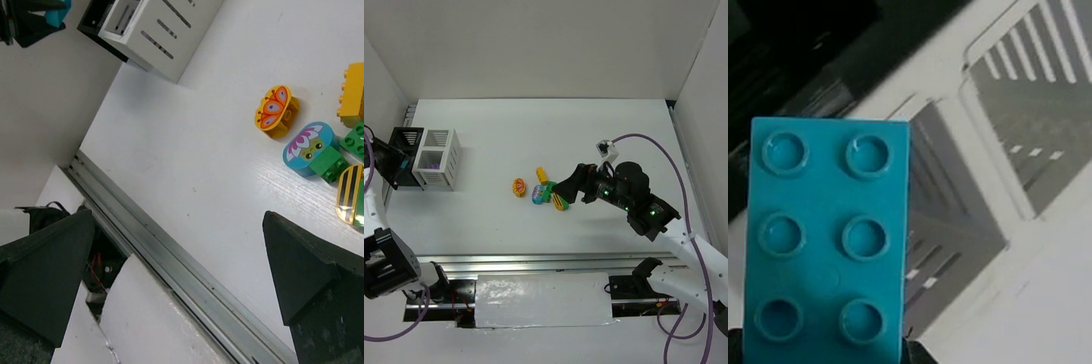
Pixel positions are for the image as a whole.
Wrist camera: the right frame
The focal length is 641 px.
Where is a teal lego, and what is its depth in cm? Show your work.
Position in the image: (826, 278)
Edges: (744, 276), (905, 281)
Span in the image = √((905 − 744)² + (281 − 276)²) = 161 px
True span ≈ 3.3 cm
Depth = focal length × true span ÷ span in the image = 641 × 3.3 ÷ 161 = 13.1 cm
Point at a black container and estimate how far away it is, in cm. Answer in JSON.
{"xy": [733, 8], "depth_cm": 28.3}
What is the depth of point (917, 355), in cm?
12.5
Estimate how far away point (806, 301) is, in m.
0.132
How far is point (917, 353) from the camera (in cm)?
12.7
